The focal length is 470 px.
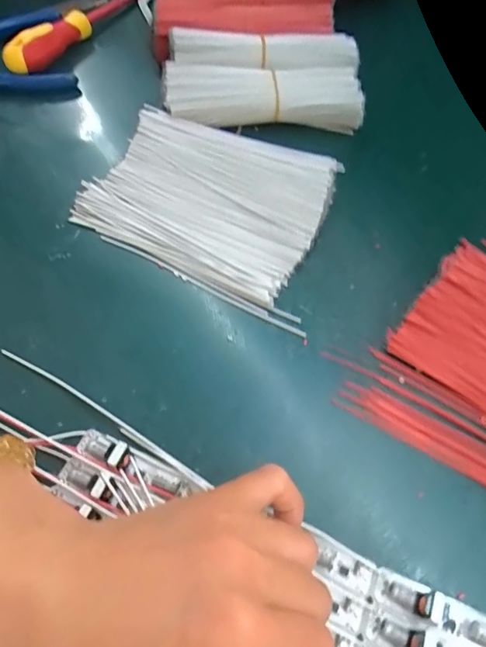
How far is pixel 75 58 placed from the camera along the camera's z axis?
15.37 inches

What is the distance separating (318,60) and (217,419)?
11.33 inches

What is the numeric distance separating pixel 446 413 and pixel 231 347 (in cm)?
12.3

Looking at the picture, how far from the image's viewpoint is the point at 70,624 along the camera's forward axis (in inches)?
5.53

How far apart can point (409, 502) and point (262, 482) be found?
3.31 inches

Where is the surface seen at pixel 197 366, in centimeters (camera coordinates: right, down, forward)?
(-2.5, 2.4, 25.9)

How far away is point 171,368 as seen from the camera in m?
0.258

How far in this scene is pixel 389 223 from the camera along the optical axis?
341mm

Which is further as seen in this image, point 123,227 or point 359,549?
point 123,227

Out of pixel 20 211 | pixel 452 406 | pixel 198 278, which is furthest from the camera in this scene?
pixel 20 211

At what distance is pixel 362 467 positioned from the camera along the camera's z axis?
0.768ft

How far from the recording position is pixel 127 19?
0.426 metres

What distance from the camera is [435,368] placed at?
26.1cm

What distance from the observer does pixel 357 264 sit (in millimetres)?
304

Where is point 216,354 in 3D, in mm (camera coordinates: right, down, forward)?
(-15, 17, 263)

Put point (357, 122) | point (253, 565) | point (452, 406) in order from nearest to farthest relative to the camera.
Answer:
point (253, 565)
point (452, 406)
point (357, 122)

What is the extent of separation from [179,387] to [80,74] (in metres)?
0.293

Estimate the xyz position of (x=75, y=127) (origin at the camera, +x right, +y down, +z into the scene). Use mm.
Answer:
(-125, -147, 349)

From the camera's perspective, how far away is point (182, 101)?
0.339 m

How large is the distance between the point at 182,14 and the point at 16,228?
0.213 m

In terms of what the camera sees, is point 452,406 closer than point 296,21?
Yes

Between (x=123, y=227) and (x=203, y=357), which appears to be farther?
(x=123, y=227)

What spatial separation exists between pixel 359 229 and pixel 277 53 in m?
0.159
